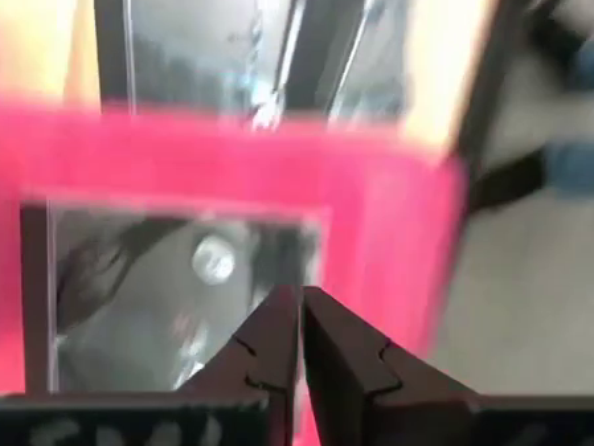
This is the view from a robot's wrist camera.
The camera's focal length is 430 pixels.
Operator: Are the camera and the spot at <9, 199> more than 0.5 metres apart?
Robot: no
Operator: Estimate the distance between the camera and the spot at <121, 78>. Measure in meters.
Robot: 0.190 metres
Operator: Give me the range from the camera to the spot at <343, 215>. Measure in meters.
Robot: 0.215 metres
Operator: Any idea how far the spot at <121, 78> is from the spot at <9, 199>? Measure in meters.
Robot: 0.075 metres
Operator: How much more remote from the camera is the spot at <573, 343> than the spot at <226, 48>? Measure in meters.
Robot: 0.925 metres
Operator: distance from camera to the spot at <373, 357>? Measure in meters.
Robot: 0.069 metres
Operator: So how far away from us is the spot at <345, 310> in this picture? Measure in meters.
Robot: 0.090 metres
